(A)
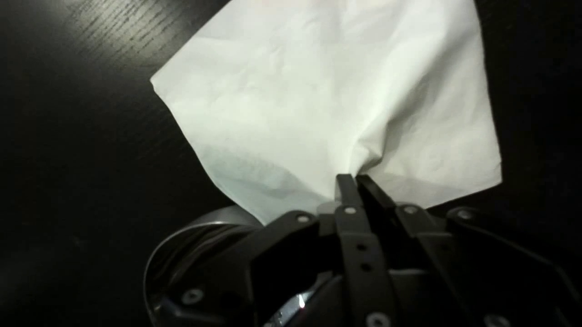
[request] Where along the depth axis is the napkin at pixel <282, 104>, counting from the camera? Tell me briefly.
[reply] 18.6 cm.
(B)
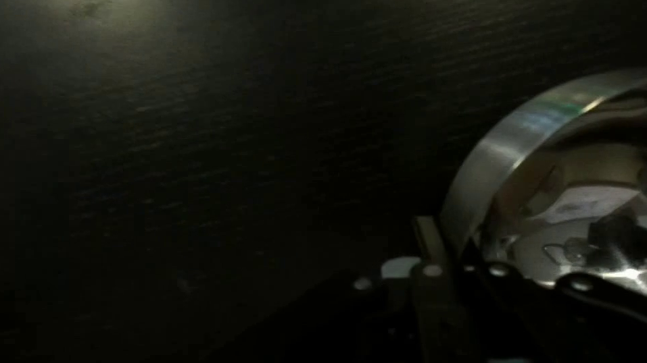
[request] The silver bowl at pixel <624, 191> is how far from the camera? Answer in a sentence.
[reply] The depth is 18.8 cm.
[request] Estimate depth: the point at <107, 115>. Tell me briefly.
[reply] Around 24.3 cm.
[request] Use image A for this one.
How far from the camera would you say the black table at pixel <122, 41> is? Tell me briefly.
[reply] About 20.1 cm.
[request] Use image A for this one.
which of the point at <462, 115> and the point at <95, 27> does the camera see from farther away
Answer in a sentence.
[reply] The point at <95, 27> is farther.
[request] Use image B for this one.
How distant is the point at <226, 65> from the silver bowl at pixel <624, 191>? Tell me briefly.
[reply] About 17.8 cm.
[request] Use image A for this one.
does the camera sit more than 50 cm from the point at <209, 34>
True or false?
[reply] False
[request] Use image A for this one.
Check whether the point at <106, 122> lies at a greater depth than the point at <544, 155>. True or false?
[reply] True
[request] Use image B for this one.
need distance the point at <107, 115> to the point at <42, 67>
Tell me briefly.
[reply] Around 3.7 cm, point to point.
